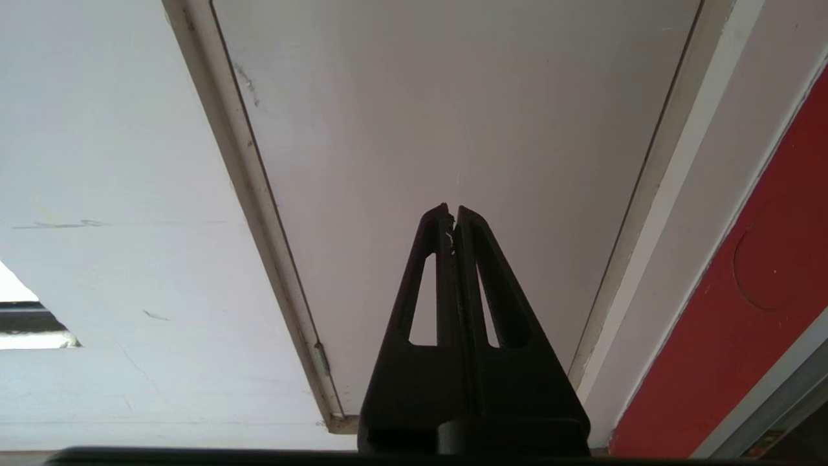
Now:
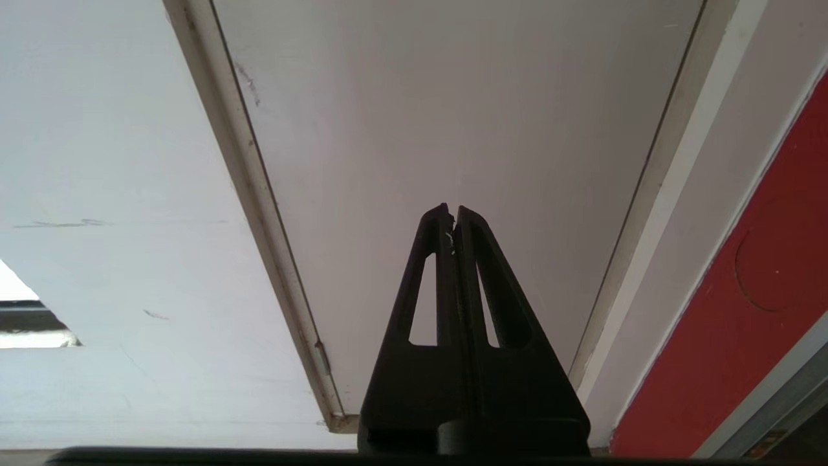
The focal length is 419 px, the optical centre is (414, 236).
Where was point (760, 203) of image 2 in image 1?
[758, 203]
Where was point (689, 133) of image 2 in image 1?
[687, 133]
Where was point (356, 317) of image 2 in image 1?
[356, 318]
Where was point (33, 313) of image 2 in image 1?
[33, 314]
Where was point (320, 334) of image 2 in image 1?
[319, 335]
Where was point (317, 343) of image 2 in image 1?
[316, 344]
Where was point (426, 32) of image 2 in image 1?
[424, 33]
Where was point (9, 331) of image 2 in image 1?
[8, 332]
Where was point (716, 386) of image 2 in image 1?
[715, 386]
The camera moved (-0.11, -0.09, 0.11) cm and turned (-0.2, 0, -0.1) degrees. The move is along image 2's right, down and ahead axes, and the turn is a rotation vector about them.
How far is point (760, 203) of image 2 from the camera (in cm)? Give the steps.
Match in image 1: (758, 203)
Lens distortion: small
Corrected for the turn = (758, 203) rotated by (0.2, 0, 0.1) degrees = (758, 202)
Disparity in x = 758 - 760 = -2 px, too small to triangulate
Depth ≈ 50.6 cm
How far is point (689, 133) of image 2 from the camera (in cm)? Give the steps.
Match in image 1: (687, 133)
Lens distortion: small
Corrected for the turn = (687, 133) rotated by (0.2, 0, 0.1) degrees = (687, 132)
Disparity in x = 687 - 689 = -2 px, too small to triangulate
Depth ≈ 50.0 cm
